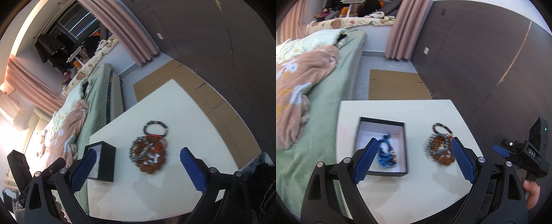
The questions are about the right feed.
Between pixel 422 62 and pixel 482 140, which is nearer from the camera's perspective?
pixel 482 140

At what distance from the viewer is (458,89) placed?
33.70 inches

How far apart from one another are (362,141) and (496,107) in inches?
29.21

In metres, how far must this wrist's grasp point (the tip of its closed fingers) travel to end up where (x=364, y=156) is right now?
0.067

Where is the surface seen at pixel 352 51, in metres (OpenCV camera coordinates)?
(-0.425, -0.408, 0.558)

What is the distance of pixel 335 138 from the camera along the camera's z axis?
215 mm

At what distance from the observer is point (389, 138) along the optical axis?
0.265m

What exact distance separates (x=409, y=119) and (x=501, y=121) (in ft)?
1.964

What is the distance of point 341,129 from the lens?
230 mm

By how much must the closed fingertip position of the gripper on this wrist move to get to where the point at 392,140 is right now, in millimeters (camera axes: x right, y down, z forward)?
(-56, 44, 133)

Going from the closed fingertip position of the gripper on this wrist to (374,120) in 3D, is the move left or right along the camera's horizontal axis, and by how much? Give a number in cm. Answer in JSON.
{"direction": "left", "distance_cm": 8.7}

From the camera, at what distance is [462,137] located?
0.344 meters

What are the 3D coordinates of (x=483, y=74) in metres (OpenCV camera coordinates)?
(0.500, -0.262, 0.619)

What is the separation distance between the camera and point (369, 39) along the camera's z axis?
1.271 meters

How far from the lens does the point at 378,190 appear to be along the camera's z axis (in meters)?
0.170

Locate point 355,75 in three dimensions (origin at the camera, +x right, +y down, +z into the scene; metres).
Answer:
(-0.459, -0.269, 0.708)

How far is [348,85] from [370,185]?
0.467 metres

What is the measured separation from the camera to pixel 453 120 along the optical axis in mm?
391

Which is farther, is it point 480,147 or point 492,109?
point 480,147

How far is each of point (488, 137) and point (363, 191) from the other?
29.98 inches

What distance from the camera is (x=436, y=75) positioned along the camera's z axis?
1122mm

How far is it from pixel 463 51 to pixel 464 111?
53.4 cm

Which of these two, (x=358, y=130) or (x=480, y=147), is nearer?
(x=358, y=130)

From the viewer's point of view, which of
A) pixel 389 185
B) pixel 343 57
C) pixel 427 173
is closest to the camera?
pixel 389 185

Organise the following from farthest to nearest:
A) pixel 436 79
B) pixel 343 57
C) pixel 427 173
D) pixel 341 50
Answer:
pixel 436 79 → pixel 341 50 → pixel 343 57 → pixel 427 173

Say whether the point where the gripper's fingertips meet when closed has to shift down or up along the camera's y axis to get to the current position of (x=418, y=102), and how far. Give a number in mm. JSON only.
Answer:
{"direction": "up", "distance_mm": 65}

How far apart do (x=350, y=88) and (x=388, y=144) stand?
51.1cm
